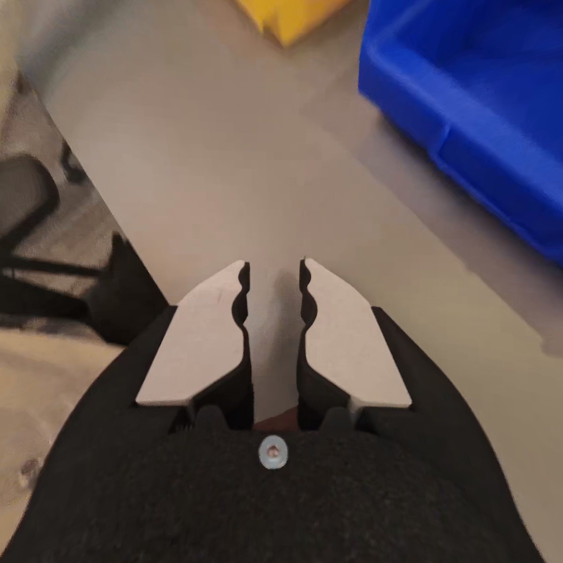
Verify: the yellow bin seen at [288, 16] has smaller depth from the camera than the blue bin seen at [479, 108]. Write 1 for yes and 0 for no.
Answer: 0
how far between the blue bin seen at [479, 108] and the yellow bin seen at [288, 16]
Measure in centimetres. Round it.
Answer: approx. 16 cm
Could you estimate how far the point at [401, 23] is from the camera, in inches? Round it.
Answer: approx. 5 in
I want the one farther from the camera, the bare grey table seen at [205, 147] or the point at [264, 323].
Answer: the bare grey table seen at [205, 147]
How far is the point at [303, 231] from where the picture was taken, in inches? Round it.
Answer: approx. 7 in
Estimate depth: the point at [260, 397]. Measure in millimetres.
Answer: approx. 168 mm
